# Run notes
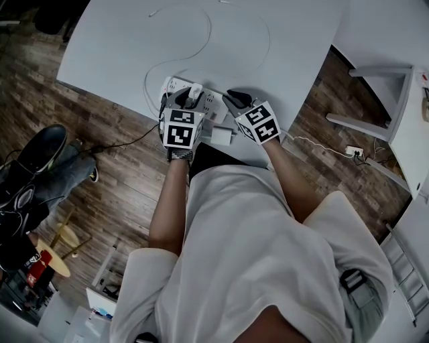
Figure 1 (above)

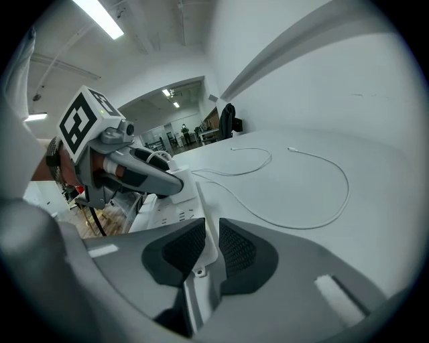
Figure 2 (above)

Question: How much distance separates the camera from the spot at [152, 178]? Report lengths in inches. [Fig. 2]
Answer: Roughly 4 inches.

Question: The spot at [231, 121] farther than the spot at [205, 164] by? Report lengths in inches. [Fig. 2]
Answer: It's 41 inches farther away.

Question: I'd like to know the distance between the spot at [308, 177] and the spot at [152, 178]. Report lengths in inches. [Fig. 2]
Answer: Roughly 11 inches.

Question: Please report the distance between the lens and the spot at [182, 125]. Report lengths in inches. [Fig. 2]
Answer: Around 189 inches.

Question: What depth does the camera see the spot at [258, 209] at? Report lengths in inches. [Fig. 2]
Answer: I'd say 6 inches.

